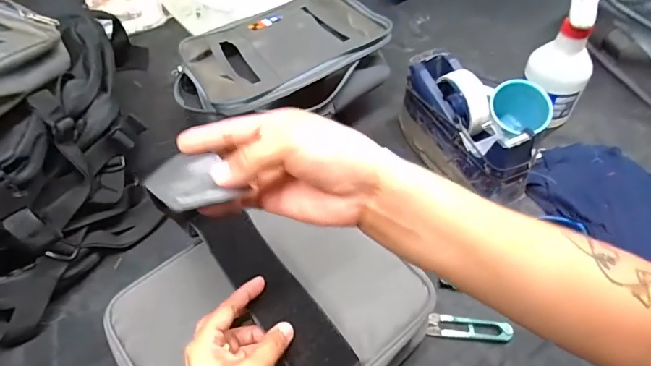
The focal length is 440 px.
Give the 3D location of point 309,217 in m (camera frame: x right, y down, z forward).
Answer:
(-0.010, 0.022, 0.275)

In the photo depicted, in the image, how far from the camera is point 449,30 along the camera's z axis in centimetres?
78.5

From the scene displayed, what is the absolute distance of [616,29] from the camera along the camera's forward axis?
0.658m

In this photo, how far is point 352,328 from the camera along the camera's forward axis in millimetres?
389

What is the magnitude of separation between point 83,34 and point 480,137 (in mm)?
522

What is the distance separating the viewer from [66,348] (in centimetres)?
47.7

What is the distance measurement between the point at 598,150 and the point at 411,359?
38.2cm

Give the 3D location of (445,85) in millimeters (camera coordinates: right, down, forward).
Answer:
(149, -121, 544)

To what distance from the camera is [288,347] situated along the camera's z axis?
0.349 m

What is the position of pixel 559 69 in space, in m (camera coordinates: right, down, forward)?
(0.305, -0.148, 0.569)

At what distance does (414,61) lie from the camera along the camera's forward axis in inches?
22.28

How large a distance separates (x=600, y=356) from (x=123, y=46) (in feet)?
2.417

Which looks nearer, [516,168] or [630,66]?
[516,168]

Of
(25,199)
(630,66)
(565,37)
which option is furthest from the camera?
(630,66)

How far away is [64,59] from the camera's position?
0.512 meters

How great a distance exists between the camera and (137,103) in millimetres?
701

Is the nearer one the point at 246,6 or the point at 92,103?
the point at 92,103

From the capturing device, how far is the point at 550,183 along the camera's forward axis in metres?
0.556

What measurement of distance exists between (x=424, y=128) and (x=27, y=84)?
453mm

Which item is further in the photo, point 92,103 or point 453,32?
point 453,32

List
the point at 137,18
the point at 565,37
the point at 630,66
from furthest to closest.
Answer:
the point at 137,18
the point at 630,66
the point at 565,37

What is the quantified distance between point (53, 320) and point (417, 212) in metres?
0.452

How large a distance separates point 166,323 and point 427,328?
26.4cm
